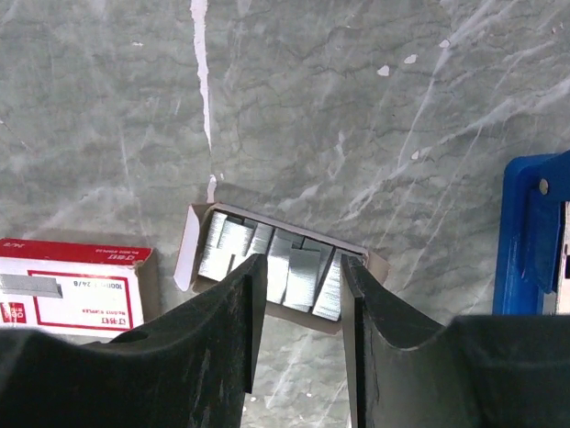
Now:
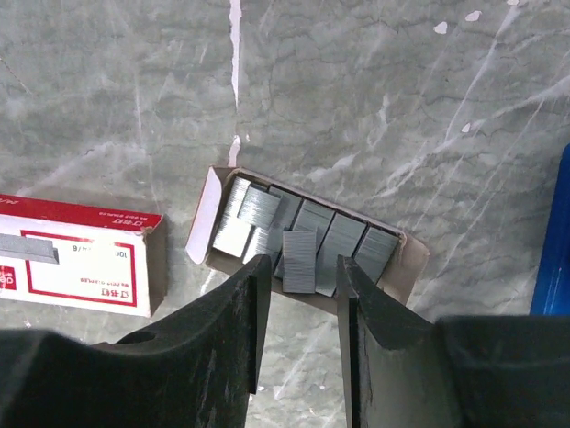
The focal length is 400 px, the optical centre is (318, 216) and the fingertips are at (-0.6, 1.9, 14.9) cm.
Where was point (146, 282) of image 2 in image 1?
[140, 309]
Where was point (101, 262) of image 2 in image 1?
[99, 294]
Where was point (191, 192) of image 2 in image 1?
[176, 226]
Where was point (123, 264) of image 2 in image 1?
[119, 295]
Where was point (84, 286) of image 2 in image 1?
[86, 316]
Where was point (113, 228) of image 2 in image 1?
[108, 263]
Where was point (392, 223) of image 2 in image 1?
[357, 243]
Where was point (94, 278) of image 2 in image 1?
[94, 309]
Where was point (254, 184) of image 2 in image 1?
[230, 217]
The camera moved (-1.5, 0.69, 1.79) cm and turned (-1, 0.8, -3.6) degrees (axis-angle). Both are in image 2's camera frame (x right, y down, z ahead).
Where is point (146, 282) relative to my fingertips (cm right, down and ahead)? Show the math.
Same point in image 1: (140, 309)
Lens distortion: small
Without the rotation = (140, 309) rotated by (1, -0.8, 3.6) degrees = (129, 291)
Parallax in x = 129 - 146 = -17 px
Pixels from centre = 129 - 318 = -189 px
Depth = (focal length * move right - pixels from centre * move ahead) / parallax = (400 * (-1.5) - (-189) * 1.79) / (-17) = (-600 - (-338.31)) / (-17) = -261.69 / (-17) = 15.4 cm
Right of the camera = (x - centre x) * depth / focal length = (146 - 318) * 15.4 / 400 = -6.6 cm
Down from the camera = (y - centre y) * depth / focal length = (282 - 216) * 15.4 / 400 = 2.5 cm
Offset = (right, down, depth) - fingertips = (-6.6, 2.5, 15.4) - (-0.6, 1.9, 14.9) = (-6.0, 0.6, 0.5) cm
Between the fingers? no
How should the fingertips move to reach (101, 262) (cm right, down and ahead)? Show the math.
Same point in image 1: (99, 294)
Lens distortion: small
Without the rotation = (99, 294) rotated by (1, -0.8, 3.6) degrees = (88, 273)
Parallax in x = 88 - 101 = -13 px
Pixels from centre = 88 - 318 = -230 px
Depth = (focal length * move right - pixels from centre * move ahead) / parallax = (400 * (-1.5) - (-230) * 1.79) / (-13) = (-600 - (-411.7)) / (-13) = -188.3 / (-13) = 14.5 cm
Right of the camera = (x - centre x) * depth / focal length = (101 - 318) * 14.5 / 400 = -7.9 cm
Down from the camera = (y - centre y) * depth / focal length = (262 - 216) * 14.5 / 400 = 1.7 cm
Offset = (right, down, depth) - fingertips = (-7.9, 1.7, 14.5) - (-0.6, 1.9, 14.9) = (-7.3, -0.2, -0.4) cm
Between the fingers? no
